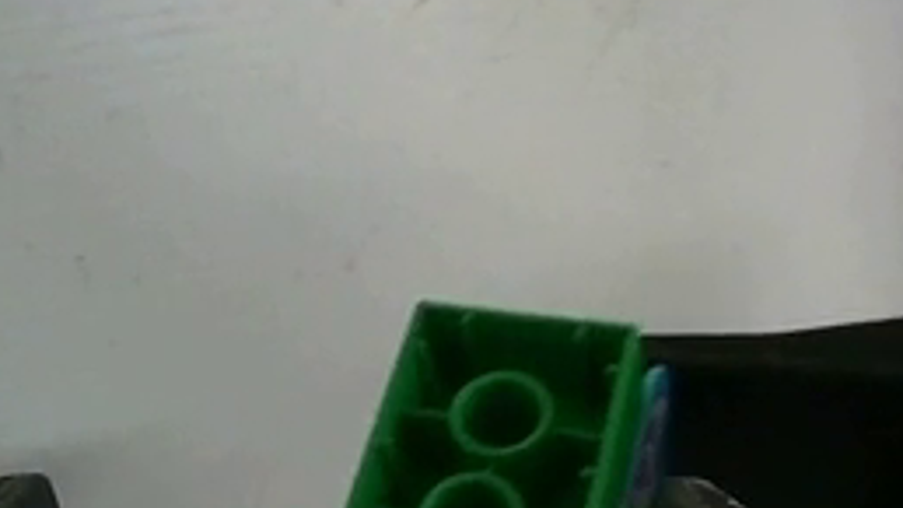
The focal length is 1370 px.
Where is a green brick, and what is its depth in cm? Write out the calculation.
Pixel: (491, 478)
Edge pixels: (369, 442), (617, 504)
Apparent span = √((617 − 369)² + (504 − 442)²) = 256 px
True span ≈ 3.3 cm
Distance = focal length × true span / apparent span = 1370 × 3.3 / 256 = 17.7 cm
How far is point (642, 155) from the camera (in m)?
0.45
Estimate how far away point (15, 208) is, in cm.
25.9
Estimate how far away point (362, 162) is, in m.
0.34
